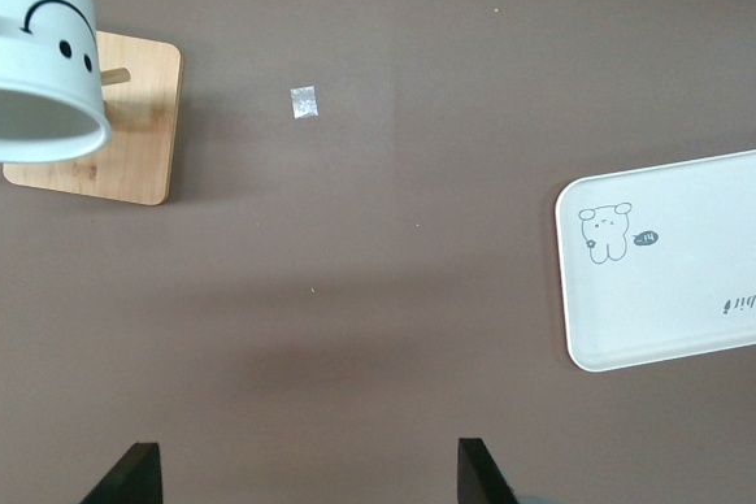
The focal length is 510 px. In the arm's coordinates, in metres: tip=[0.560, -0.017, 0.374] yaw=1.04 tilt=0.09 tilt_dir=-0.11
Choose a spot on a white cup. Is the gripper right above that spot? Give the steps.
White cup: pixel (12, 73)
Going straight down, the gripper lands at: (321, 259)
Offset right in the picture ~ -0.132 m
Offset up in the picture ~ 0.137 m
Picture right, in the arm's axes = (cos(yaw), sin(yaw)) = (cos(1.04), sin(1.04)) = (0.506, 0.862)
Picture up, in the arm's axes = (-sin(yaw), cos(yaw)) = (-0.862, 0.506)
Move = offset right * picture right + offset up * picture up = -0.132 * (0.506, 0.862) + 0.137 * (-0.862, 0.506) = (-0.185, -0.044) m
Target = tip + move = (0.560, -0.017) + (-0.185, -0.044) = (0.375, -0.061) m
Distance to move = sqrt((-0.185)**2 + (-0.044)**2) = 0.190 m
Lined up (within 0.02 m)? 0.190 >= 0.02, so no
